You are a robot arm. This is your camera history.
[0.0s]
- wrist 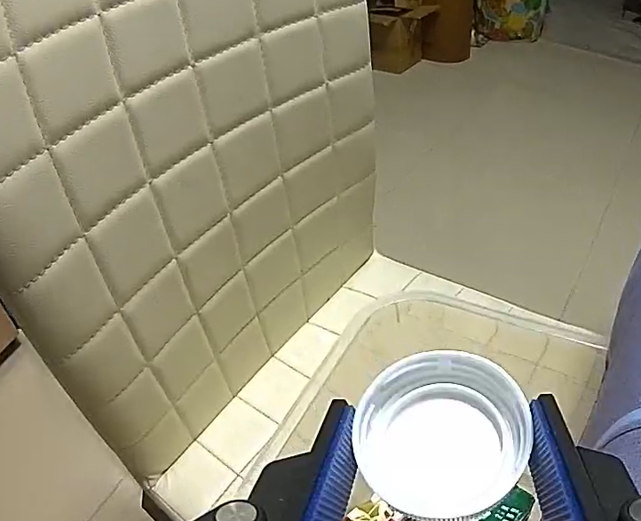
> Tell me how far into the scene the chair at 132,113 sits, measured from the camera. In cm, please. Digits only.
34
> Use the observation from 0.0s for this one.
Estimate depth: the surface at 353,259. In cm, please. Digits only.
64
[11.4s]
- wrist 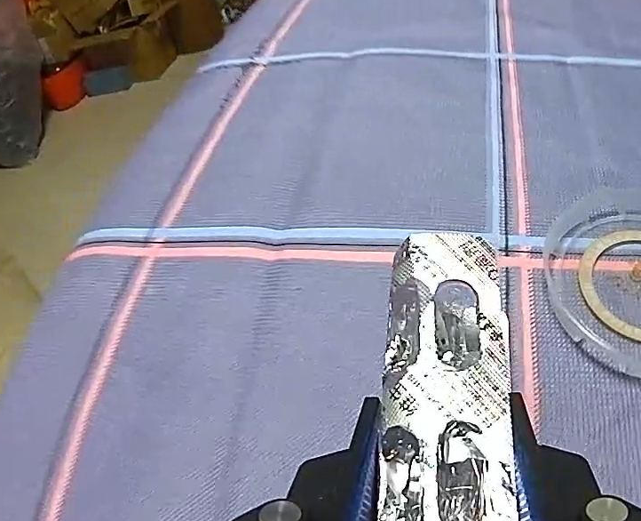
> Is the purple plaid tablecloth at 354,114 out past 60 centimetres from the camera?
no
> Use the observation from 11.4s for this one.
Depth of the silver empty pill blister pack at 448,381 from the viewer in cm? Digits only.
10
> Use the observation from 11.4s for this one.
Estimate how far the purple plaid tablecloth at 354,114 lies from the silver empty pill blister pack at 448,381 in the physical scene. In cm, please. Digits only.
21
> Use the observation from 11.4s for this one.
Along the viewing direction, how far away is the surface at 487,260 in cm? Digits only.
12
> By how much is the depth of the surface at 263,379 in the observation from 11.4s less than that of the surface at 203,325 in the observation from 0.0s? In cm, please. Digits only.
28
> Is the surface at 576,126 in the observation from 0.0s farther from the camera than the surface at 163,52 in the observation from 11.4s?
no
